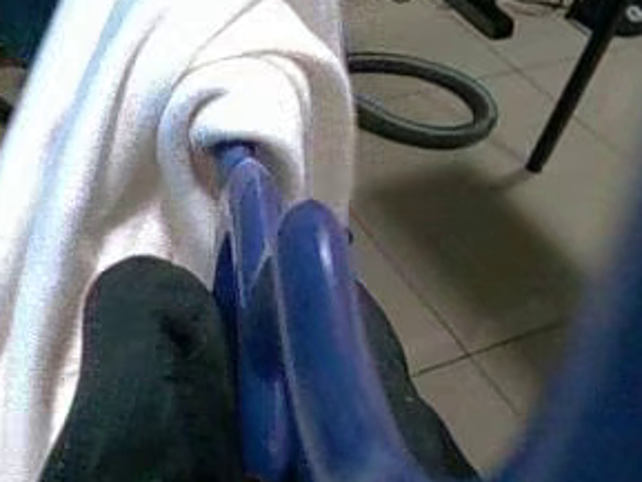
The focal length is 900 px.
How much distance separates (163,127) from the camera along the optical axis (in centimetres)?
11.4

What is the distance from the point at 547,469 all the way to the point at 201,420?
25mm

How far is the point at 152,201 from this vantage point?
11.5 centimetres

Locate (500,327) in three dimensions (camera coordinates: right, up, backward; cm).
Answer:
(23.4, -11.3, -124.7)

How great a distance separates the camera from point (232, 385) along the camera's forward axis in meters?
0.075

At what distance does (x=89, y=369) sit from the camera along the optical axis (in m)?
0.072

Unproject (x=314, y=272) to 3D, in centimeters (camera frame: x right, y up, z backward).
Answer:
(-0.1, -0.2, -7.3)

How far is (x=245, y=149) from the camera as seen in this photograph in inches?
4.35

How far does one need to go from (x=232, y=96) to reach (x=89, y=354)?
0.160ft

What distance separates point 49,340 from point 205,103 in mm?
36

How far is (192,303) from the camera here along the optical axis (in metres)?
0.080

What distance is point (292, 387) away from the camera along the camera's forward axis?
7.0 cm

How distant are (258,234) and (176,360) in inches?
0.98

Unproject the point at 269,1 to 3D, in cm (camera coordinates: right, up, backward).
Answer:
(-0.7, 3.5, -12.8)

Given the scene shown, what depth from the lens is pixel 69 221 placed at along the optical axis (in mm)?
108

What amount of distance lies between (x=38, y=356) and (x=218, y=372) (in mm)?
38

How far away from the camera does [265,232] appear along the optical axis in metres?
0.093
